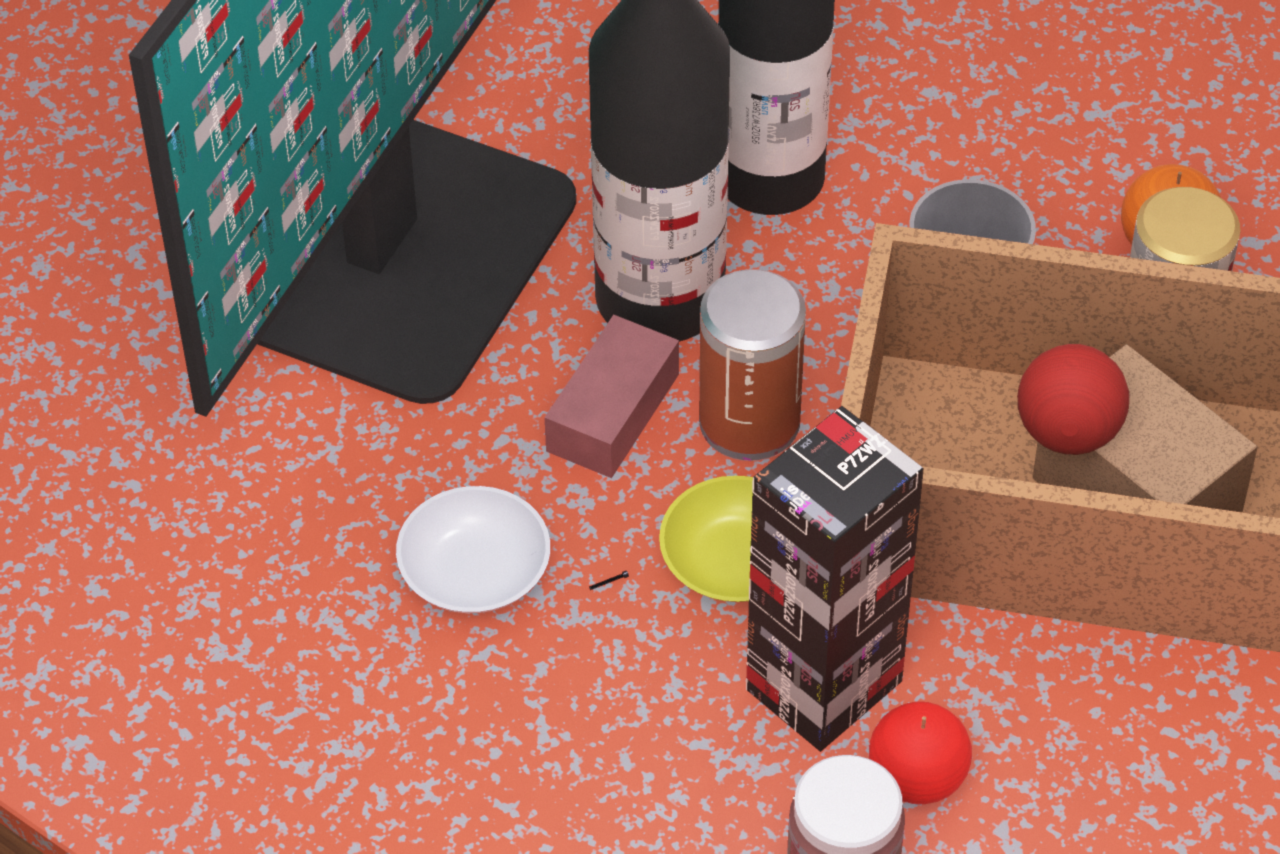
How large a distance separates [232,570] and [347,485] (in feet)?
0.316

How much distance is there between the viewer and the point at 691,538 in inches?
82.61

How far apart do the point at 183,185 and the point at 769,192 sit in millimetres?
519

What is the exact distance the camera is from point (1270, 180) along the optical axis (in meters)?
2.288

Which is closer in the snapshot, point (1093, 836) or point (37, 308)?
point (1093, 836)

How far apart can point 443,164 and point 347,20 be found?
11.63 inches

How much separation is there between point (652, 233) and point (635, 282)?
0.053 metres

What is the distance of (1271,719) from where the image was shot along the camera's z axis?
2019 millimetres

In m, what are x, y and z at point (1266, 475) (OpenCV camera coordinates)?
(0.404, 0.031, 2.129)

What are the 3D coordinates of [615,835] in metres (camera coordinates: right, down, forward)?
(-0.015, 0.244, 1.972)

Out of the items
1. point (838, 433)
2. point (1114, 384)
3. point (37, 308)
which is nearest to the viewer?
point (838, 433)

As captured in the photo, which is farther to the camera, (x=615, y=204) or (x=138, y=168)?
(x=138, y=168)

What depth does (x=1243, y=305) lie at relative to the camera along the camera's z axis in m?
2.085

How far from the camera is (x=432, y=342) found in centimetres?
219.2

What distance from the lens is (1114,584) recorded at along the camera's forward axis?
202.5cm

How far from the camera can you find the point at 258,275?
201.1 cm

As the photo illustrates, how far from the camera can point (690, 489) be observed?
6.893 ft
